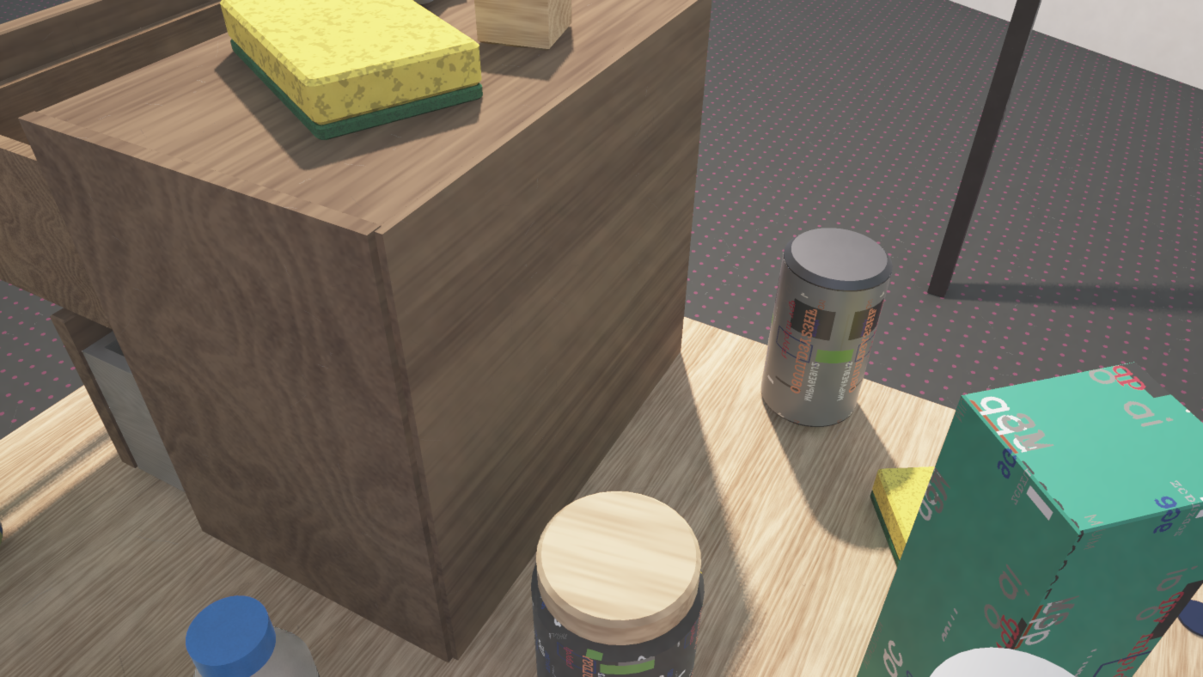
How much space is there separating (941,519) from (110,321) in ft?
1.261

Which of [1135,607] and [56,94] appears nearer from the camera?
[1135,607]

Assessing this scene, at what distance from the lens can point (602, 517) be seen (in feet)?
1.137

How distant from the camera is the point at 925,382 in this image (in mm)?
1767

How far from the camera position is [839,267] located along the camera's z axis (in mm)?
526

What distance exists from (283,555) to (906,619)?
1.064 ft

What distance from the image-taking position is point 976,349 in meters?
1.850

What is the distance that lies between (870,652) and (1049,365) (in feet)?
5.271

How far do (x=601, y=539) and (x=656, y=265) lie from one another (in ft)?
0.794

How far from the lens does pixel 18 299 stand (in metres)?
1.952

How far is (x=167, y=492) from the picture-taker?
544 millimetres

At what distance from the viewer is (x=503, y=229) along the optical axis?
1.184ft

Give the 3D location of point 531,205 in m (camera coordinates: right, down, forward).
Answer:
(-0.030, -0.057, 0.376)

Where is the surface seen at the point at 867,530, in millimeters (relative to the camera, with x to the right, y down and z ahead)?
(160, 116, 526)

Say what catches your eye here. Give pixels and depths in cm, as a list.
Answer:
- can (823, 325): 53.3 cm
- jar (617, 590): 32.1 cm

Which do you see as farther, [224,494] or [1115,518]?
[224,494]

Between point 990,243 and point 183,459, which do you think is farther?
point 990,243

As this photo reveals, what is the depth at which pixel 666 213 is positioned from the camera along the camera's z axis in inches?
20.89
